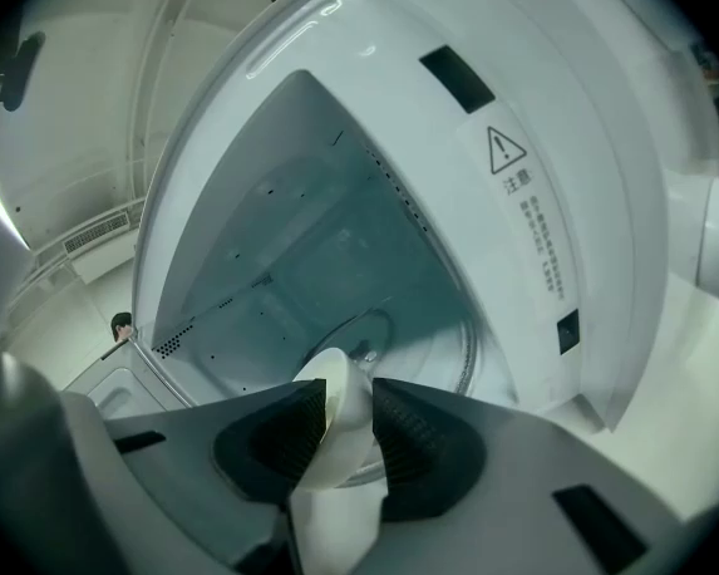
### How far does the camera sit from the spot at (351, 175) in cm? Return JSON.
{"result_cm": 21.0}

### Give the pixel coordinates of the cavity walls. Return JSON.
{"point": [321, 225]}

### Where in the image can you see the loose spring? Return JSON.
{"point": null}

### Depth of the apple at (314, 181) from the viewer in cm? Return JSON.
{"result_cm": null}

